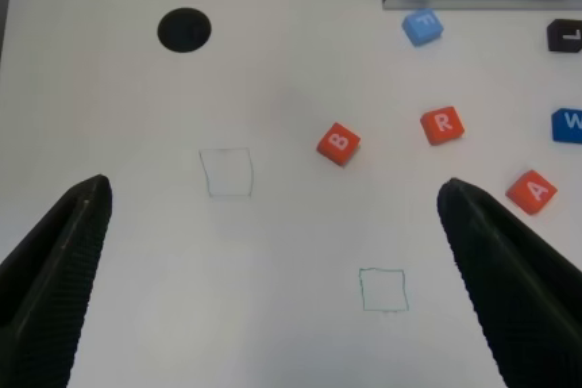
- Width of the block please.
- About 3.3 cm.
